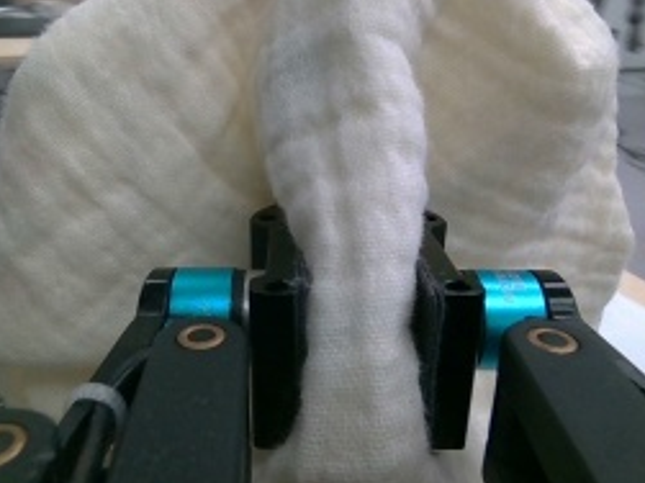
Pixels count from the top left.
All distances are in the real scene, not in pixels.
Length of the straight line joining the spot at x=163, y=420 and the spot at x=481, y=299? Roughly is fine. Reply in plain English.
The Euclidean distance from the spot at x=163, y=420 to the spot at x=481, y=299 measures 45 millimetres.
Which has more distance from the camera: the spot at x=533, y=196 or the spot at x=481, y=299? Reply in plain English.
Given the spot at x=481, y=299 and the spot at x=533, y=196, the farther one from the lens is the spot at x=533, y=196.
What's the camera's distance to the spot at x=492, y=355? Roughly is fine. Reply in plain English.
Judging by eye, the spot at x=492, y=355 is 81 millimetres from the camera.
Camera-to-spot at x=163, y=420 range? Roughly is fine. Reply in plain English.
The z-distance from the camera to the spot at x=163, y=420 is 57 millimetres.
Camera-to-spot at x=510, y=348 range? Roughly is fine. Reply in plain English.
From the viewpoint of this photo, the spot at x=510, y=348 is 72 millimetres away.
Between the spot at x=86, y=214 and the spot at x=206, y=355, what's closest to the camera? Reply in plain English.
In the comparison between the spot at x=86, y=214 and the spot at x=206, y=355, the closer to the camera is the spot at x=206, y=355.
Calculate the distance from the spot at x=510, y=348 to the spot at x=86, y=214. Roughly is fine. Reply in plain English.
The segment joining the spot at x=510, y=348 and the spot at x=86, y=214 has a length of 83 millimetres.
